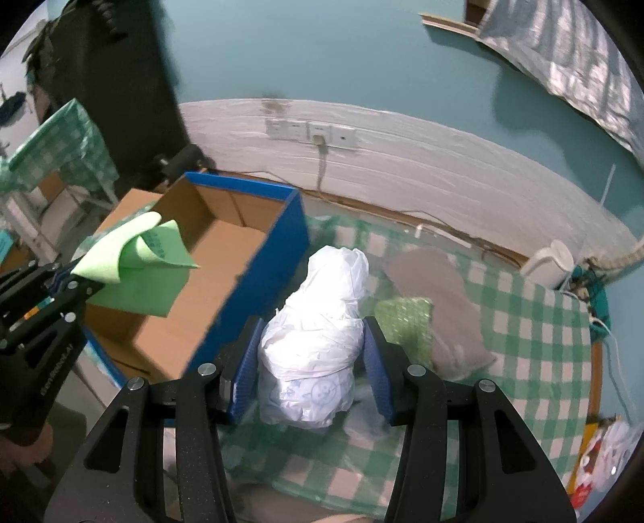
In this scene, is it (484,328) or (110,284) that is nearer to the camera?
(110,284)

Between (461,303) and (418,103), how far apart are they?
1.867 ft

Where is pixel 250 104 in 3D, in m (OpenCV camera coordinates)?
(-0.224, -0.574, 0.764)

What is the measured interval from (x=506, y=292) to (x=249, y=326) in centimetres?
41.0

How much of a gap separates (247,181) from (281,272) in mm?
131

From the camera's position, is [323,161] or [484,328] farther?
[323,161]

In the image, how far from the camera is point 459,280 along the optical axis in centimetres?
30.1

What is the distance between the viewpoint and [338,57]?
52.4 cm

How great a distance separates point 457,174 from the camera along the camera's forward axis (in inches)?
25.81

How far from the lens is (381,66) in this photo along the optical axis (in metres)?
0.500

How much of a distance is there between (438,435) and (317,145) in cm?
88.6

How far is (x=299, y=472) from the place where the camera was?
0.206 meters

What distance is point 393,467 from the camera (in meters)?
0.205

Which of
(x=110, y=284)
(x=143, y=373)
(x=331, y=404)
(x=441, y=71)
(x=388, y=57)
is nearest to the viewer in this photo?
(x=331, y=404)

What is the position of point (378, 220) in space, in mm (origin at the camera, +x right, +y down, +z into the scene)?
(253, -152, 913)

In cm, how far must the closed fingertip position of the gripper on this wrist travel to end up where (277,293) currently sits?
20.4

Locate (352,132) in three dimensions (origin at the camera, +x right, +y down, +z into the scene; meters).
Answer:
(0.132, -0.410, 0.716)

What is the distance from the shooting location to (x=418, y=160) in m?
0.689

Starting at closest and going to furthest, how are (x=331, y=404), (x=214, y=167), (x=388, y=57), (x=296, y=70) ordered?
(x=331, y=404) → (x=388, y=57) → (x=296, y=70) → (x=214, y=167)

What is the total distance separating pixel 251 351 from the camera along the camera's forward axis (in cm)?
9.4

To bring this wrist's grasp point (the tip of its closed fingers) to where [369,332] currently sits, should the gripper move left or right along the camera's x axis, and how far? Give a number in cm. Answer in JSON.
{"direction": "right", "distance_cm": 2.4}

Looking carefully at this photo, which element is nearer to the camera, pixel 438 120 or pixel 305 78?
pixel 438 120

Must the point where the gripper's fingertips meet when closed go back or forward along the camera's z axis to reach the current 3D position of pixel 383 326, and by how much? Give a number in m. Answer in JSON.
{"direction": "forward", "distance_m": 0.177}

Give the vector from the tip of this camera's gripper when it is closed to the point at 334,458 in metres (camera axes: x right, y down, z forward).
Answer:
(0.025, 0.192, 0.090)

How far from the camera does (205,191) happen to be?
38.9 cm

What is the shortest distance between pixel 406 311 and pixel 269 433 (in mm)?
226

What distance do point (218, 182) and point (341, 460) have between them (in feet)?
1.350
